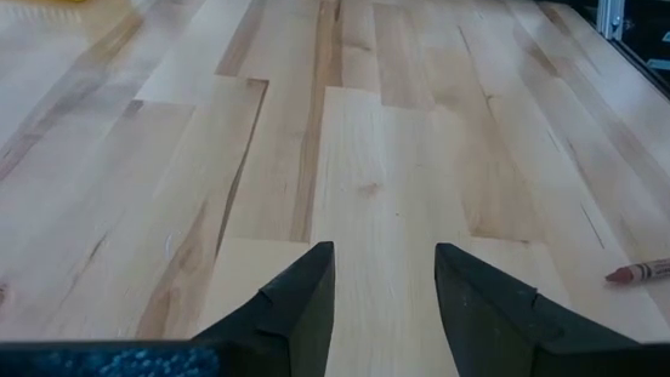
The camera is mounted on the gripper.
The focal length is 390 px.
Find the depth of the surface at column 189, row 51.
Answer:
328 mm
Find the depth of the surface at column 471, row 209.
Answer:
228 mm
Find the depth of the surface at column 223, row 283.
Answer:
180 mm
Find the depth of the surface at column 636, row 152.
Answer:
286 mm
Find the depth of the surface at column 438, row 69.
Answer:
347 mm
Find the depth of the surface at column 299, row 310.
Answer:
67 mm
